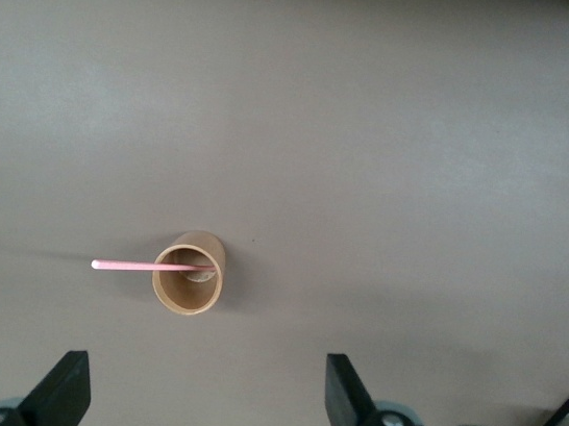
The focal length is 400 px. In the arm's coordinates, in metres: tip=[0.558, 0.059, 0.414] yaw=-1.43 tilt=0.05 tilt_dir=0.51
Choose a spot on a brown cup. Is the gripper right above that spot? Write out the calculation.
Brown cup: at (188, 293)
Going straight down, the gripper lands at: (233, 238)
Error right in the picture: about -0.057 m
Error up in the picture: about -0.063 m
Picture right, in the arm's axes = (cos(yaw), sin(yaw)) = (cos(-1.43), sin(-1.43)) = (0.140, -0.990)
Picture up, in the arm's axes = (-sin(yaw), cos(yaw)) = (0.990, 0.140)
Move = error right * picture right + error up * picture up = -0.057 * (0.140, -0.990) + (-0.063) * (0.990, 0.140) = (-0.070, 0.048) m
Target = tip + move = (0.558, 0.059) + (-0.070, 0.048) = (0.488, 0.107) m
Distance to move = sqrt((-0.070)^2 + 0.048^2) = 0.085 m
Lined up (within 0.02 m)? 0.085 >= 0.02, so no
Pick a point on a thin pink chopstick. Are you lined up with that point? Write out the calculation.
Thin pink chopstick: at (100, 264)
Going straight down, the gripper lands at: (233, 238)
Error right in the picture: about -0.119 m
Error up in the picture: about 0.003 m
Picture right, in the arm's axes = (cos(yaw), sin(yaw)) = (cos(-1.43), sin(-1.43)) = (0.140, -0.990)
Picture up, in the arm's axes = (-sin(yaw), cos(yaw)) = (0.990, 0.140)
Move = error right * picture right + error up * picture up = -0.119 * (0.140, -0.990) + 0.003 * (0.990, 0.140) = (-0.014, 0.118) m
Target = tip + move = (0.558, 0.059) + (-0.014, 0.118) = (0.544, 0.177) m
Distance to move = sqrt((-0.014)^2 + 0.118^2) = 0.119 m
Lined up (within 0.02 m)? 0.119 >= 0.02, so no
